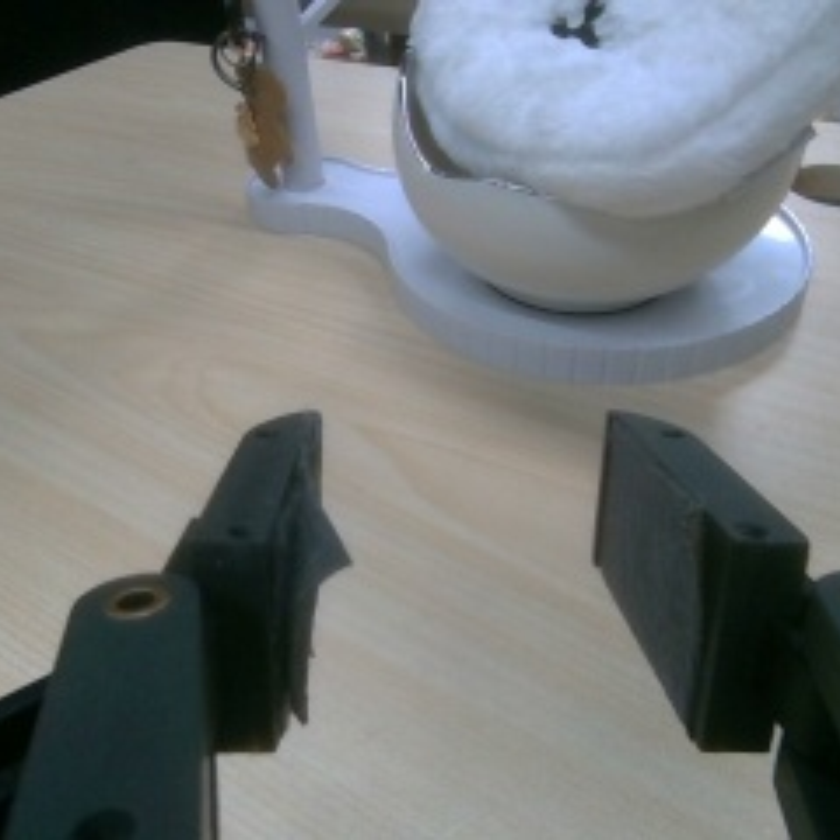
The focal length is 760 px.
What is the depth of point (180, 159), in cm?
44.8
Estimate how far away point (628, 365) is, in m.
0.255
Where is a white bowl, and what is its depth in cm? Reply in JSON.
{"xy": [568, 257], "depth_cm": 23.0}
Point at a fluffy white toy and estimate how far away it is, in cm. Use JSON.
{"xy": [631, 124], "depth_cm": 19.0}
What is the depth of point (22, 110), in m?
0.534
